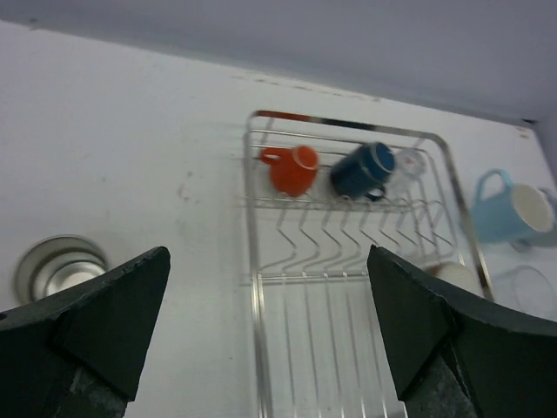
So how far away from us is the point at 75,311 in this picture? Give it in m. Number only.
0.085
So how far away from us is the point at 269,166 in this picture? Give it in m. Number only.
0.509
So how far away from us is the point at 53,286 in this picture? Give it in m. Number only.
0.362
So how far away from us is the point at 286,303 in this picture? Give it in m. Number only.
0.447
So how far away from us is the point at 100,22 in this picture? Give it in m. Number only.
0.503
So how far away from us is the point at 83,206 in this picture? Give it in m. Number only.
0.403
